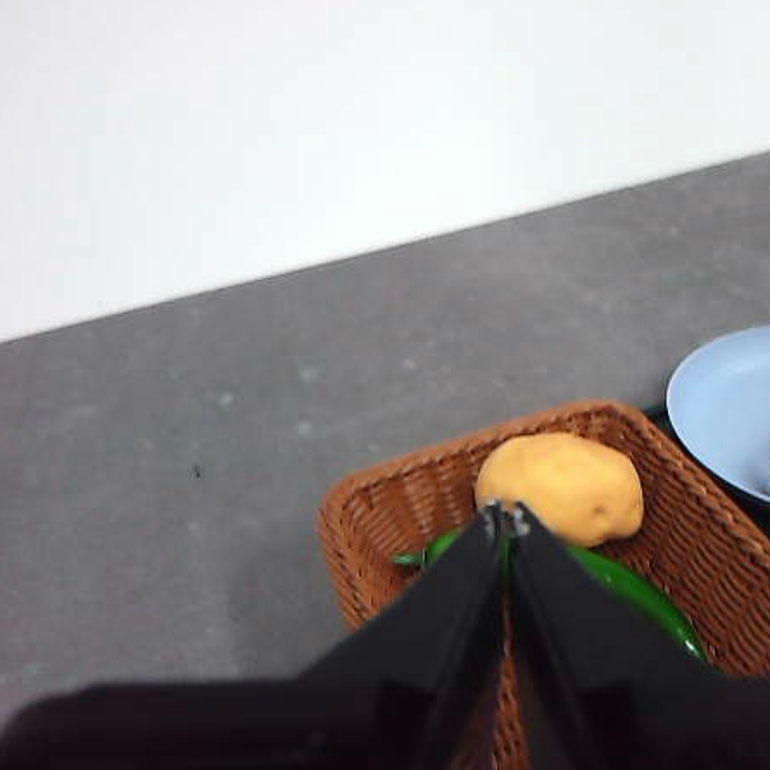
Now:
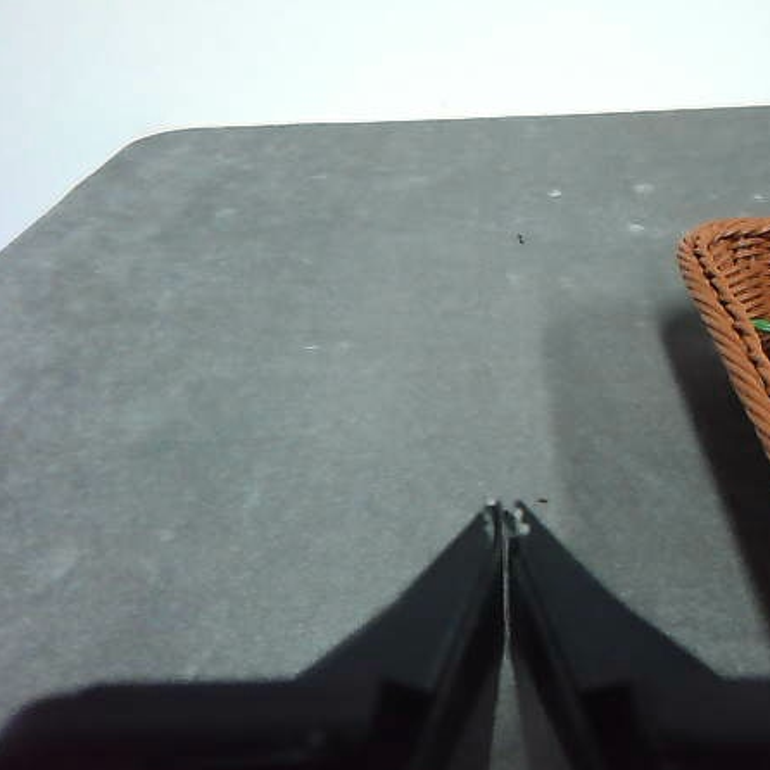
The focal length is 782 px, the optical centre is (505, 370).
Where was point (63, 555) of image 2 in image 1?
out of view
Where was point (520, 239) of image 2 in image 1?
[197, 471]
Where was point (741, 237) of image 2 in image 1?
[371, 487]
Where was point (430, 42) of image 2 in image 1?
[67, 252]
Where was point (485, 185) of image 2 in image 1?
[157, 404]
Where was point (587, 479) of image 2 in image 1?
hidden
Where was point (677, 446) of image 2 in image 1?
hidden
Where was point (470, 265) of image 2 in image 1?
[150, 520]
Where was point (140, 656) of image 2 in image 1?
out of view
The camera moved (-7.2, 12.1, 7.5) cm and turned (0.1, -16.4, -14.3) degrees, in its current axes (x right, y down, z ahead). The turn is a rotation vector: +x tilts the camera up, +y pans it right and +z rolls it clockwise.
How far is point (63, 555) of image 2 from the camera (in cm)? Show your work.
Match in image 1: out of view, so can't triangulate
Depth ≈ 28.6 cm
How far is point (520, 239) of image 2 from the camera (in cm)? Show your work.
Match in image 1: (197, 471)
Lens distortion: small
With the camera's turn undone = (197, 471) rotated by (-0.1, 16.4, 14.3) degrees = (419, 418)
Parallax in y = 418 - 239 = 179 px
Pixels from centre = 418 - 370 = 48 px
Depth = (focal length * move down - pixels from centre * move ahead) / parallax = (782 * 12.1 - 48 * 7.5) / 179 = (9462.2 - 360) / 179 = 9102.2 / 179 = 50.9 cm
